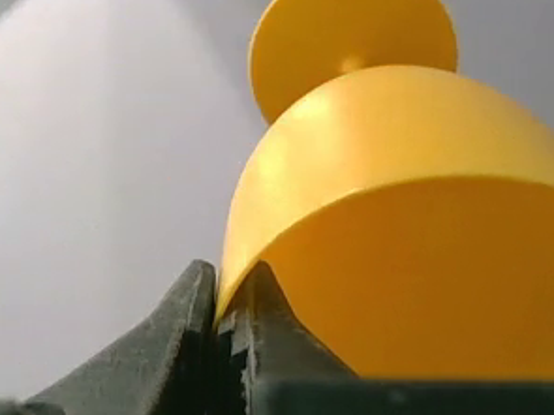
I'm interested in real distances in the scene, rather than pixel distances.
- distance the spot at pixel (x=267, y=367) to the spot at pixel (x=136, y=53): 33 inches
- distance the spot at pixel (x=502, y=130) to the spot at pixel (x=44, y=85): 31 inches
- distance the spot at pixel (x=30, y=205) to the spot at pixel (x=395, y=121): 29 inches
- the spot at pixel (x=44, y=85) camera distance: 34 inches
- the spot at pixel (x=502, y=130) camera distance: 5 inches
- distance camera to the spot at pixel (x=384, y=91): 6 inches
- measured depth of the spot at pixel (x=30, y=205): 32 inches
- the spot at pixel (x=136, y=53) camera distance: 35 inches
